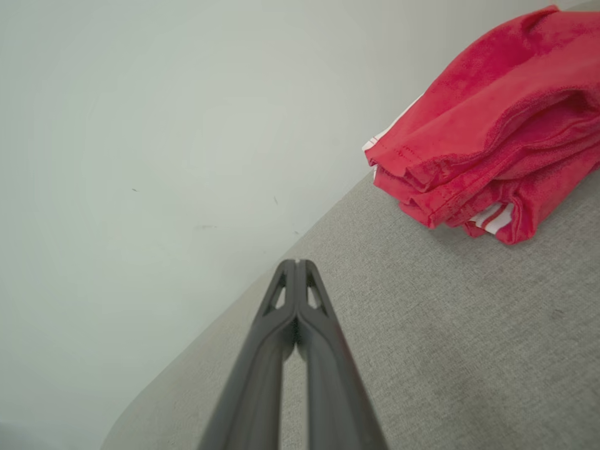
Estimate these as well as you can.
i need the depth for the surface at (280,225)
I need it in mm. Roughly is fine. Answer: 411 millimetres
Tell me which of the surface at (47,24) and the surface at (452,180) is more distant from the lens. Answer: the surface at (47,24)
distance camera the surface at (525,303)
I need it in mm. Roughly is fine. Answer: 157 millimetres
